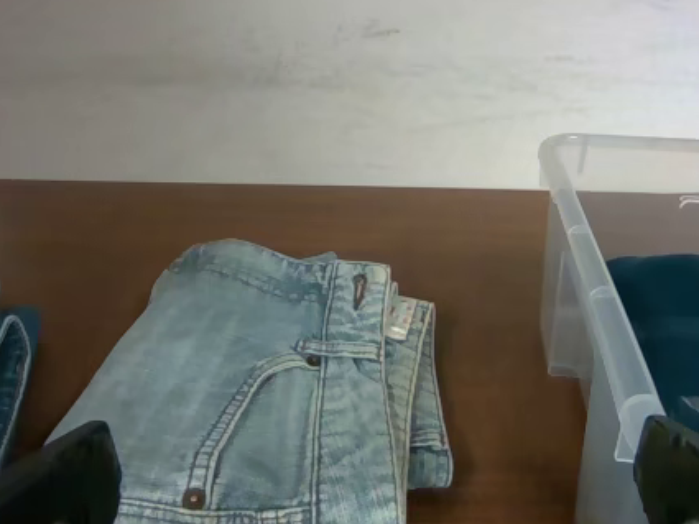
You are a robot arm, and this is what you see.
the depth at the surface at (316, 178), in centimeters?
64 centimeters

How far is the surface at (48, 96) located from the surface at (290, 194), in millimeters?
301 millimeters

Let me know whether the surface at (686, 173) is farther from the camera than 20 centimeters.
Yes

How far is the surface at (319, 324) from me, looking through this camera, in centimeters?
34 centimeters

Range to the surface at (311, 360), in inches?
13 inches

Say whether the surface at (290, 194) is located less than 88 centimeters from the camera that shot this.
Yes

